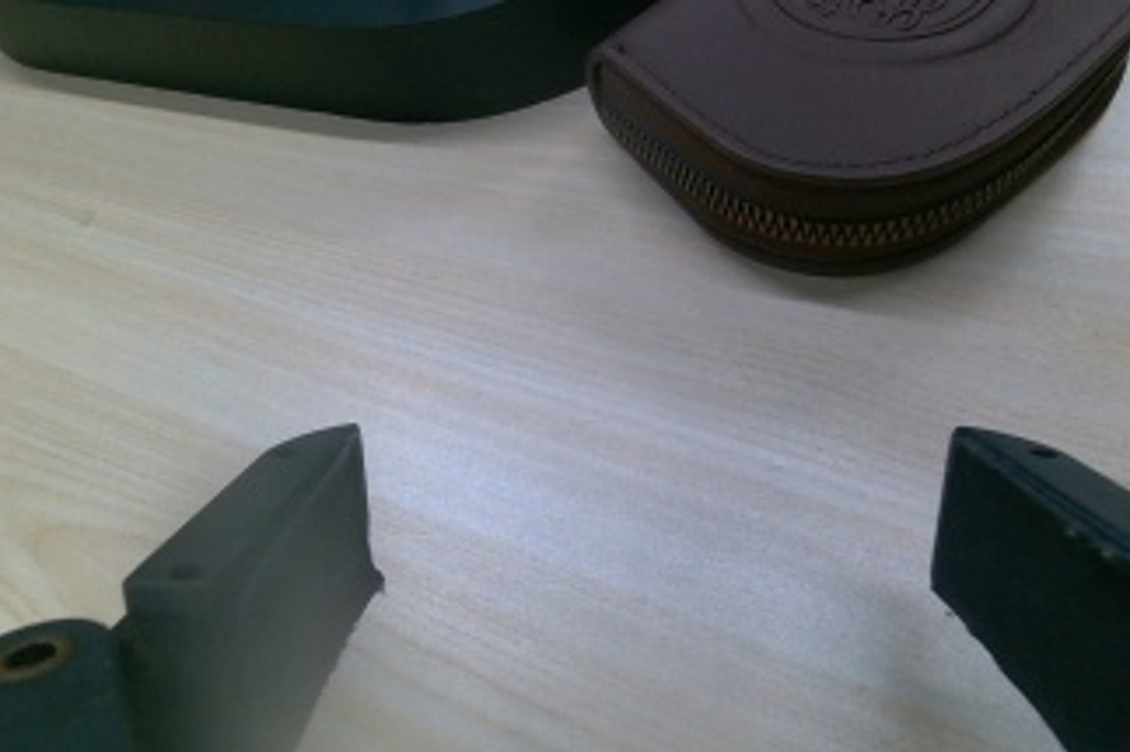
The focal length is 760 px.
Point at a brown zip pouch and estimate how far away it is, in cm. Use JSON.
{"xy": [837, 124], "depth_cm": 13.8}
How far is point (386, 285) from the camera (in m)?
0.179
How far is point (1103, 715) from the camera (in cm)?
6.8
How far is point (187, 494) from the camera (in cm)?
16.3
